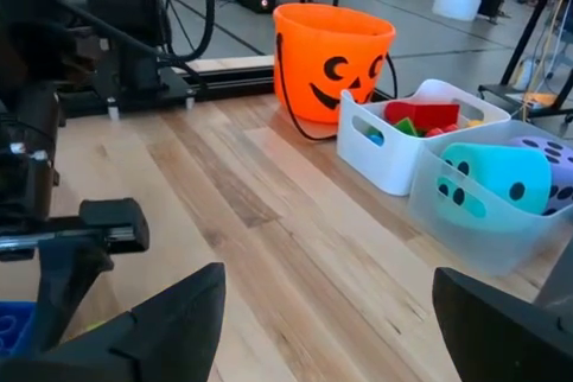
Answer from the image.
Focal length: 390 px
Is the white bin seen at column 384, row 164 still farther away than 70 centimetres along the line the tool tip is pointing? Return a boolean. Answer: false
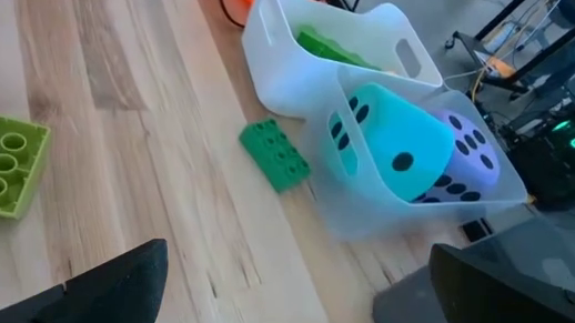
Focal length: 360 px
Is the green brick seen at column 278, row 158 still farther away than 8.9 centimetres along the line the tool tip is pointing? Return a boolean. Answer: true
